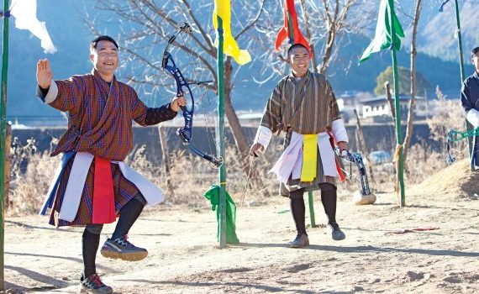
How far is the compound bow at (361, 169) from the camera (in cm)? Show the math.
Endpoints: (344, 150), (370, 194)
Actual span ≈ 40.0 cm
Span in pixels = √((370 − 344)² + (194 − 150)²) = 51 px
Focal length ≈ 840 px
Depth = focal length × actual span / span in pixels = 840 × 40.0 / 51 = 658.8 cm
